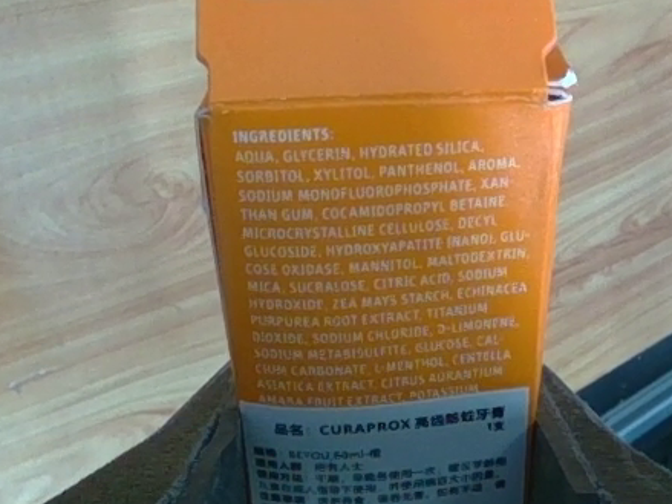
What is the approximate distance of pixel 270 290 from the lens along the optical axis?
0.106m

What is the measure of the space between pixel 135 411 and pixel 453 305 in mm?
265

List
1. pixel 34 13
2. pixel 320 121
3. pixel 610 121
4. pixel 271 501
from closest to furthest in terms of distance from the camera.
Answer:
pixel 320 121 < pixel 271 501 < pixel 34 13 < pixel 610 121

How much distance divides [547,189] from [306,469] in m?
0.044

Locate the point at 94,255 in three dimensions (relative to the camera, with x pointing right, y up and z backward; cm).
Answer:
(-8.0, -0.1, -33.6)

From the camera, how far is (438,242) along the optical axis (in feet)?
0.339

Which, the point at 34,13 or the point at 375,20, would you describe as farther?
the point at 34,13

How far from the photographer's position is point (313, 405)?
0.371 ft

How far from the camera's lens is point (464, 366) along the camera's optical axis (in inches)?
4.36

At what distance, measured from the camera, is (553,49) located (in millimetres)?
98

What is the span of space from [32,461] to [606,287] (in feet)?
1.020

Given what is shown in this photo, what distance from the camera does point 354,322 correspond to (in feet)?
0.354

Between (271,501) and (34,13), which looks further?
(34,13)

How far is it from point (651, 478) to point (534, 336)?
0.021 m

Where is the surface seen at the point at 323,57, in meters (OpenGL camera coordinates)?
(-0.001, 0.019, -0.098)

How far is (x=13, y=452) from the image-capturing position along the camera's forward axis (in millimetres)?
328

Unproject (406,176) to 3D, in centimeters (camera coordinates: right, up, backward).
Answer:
(0.7, 0.8, -10.0)

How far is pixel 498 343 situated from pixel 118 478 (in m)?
0.042

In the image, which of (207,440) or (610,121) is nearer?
(207,440)

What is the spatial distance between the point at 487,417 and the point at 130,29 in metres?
0.253

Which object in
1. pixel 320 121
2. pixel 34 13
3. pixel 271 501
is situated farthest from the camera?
pixel 34 13

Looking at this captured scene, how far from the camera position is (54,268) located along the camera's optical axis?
32.8 cm

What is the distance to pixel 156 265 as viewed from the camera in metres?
0.351
